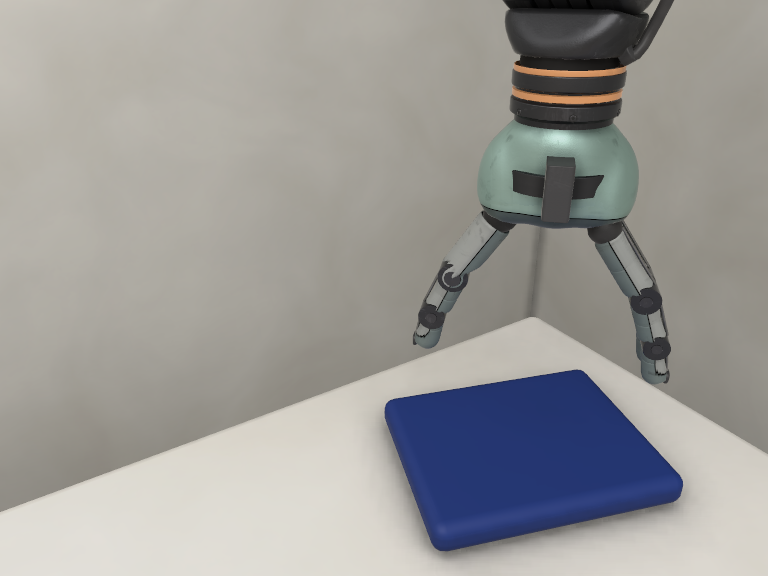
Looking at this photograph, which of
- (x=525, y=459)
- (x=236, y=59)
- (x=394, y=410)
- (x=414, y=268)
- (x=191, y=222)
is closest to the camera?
(x=525, y=459)

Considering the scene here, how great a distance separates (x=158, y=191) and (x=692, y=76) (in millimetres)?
1194

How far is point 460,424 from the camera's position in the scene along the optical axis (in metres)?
0.456

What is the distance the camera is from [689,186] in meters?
1.432

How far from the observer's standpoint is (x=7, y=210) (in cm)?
110.5

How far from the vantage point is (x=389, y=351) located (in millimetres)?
1758

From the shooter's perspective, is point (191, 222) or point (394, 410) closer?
point (394, 410)

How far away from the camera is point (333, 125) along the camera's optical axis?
54.44 inches

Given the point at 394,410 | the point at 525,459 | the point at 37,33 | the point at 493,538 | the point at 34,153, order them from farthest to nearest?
the point at 34,153
the point at 37,33
the point at 394,410
the point at 525,459
the point at 493,538

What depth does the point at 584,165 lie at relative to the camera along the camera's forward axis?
32.3 centimetres

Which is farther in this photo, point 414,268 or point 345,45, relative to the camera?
point 414,268

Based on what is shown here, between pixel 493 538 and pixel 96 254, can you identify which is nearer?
pixel 493 538

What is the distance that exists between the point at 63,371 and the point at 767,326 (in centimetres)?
154.1

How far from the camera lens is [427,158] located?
1.559 m

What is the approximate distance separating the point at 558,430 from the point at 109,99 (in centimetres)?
103.4

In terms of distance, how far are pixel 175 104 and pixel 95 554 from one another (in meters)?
0.986

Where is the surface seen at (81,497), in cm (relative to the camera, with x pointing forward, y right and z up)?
(42.8, -21.4, -14.8)

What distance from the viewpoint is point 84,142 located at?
112.8cm

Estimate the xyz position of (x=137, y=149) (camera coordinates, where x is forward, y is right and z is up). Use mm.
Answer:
(1181, -482, 271)

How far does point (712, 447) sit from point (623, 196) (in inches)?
9.84

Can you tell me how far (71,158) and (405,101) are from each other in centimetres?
74.5

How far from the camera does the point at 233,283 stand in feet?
4.611

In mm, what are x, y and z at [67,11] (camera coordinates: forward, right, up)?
(1036, -542, 474)
